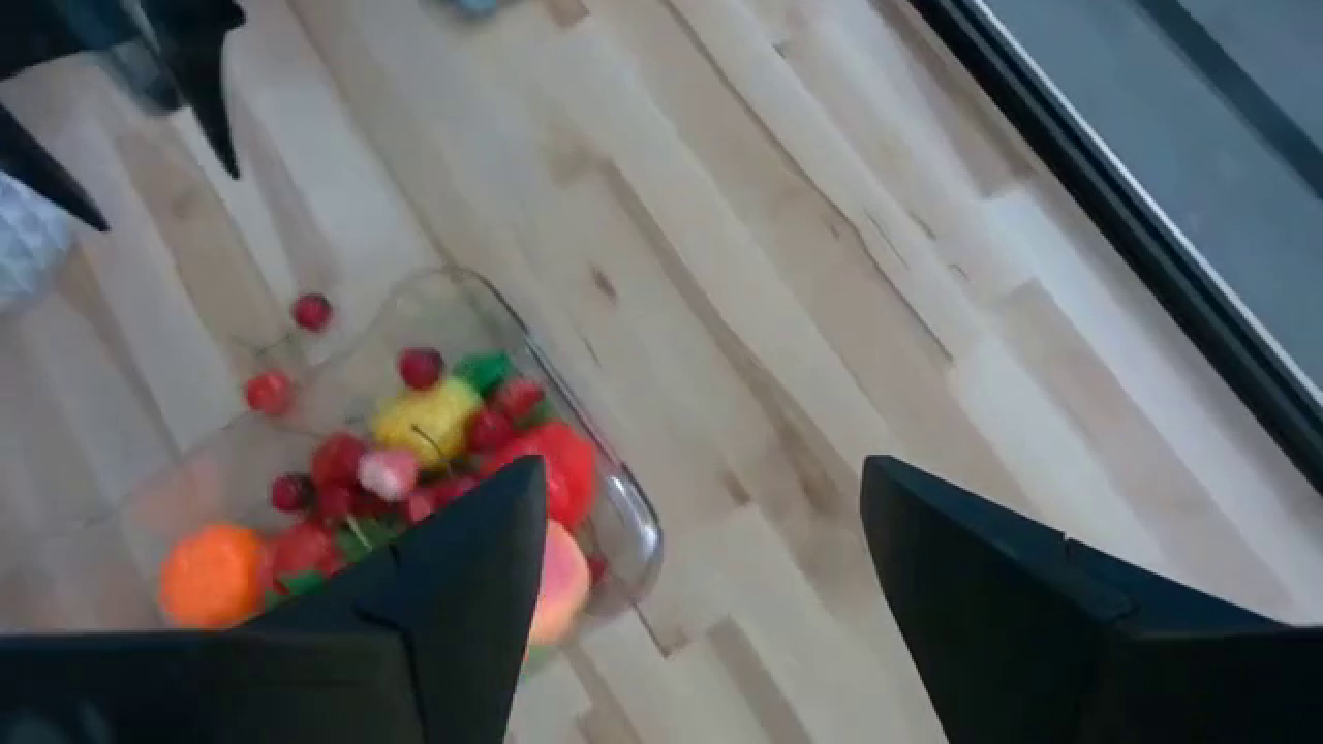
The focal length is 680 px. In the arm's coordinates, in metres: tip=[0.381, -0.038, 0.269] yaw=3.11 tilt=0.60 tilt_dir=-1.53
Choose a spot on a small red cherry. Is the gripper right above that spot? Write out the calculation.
Small red cherry: pixel (488, 424)
Going straight down, the gripper lands at: (700, 522)
Offset right in the picture ~ -0.109 m
Offset up in the picture ~ 0.048 m
Picture right, in the arm's axes = (cos(yaw), sin(yaw)) = (cos(3.11), sin(3.11)) = (-1.000, 0.032)
Picture up, in the arm's axes = (-sin(yaw), cos(yaw)) = (-0.032, -1.000)
Move = offset right * picture right + offset up * picture up = -0.109 * (-1.000, 0.032) + 0.048 * (-0.032, -1.000) = (0.107, -0.051) m
New position = tip + move = (0.381, -0.038) + (0.107, -0.051) = (0.488, -0.089) m
Length of the move = sqrt(0.107**2 + (-0.051)**2) = 0.119 m
Lined up (within 0.02 m)? 0.119 >= 0.02, so no
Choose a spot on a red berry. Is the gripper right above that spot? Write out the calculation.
Red berry: pixel (311, 311)
Going straight down, the gripper lands at: (700, 522)
Offset right in the picture ~ -0.223 m
Offset up in the picture ~ 0.116 m
Picture right, in the arm's axes = (cos(yaw), sin(yaw)) = (cos(3.11), sin(3.11)) = (-1.000, 0.032)
Picture up, in the arm's axes = (-sin(yaw), cos(yaw)) = (-0.032, -1.000)
Move = offset right * picture right + offset up * picture up = -0.223 * (-1.000, 0.032) + 0.116 * (-0.032, -1.000) = (0.219, -0.123) m
New position = tip + move = (0.381, -0.038) + (0.219, -0.123) = (0.600, -0.161) m
Length of the move = sqrt(0.219**2 + (-0.123)**2) = 0.251 m
Lined up (within 0.02 m)? 0.251 >= 0.02, so no
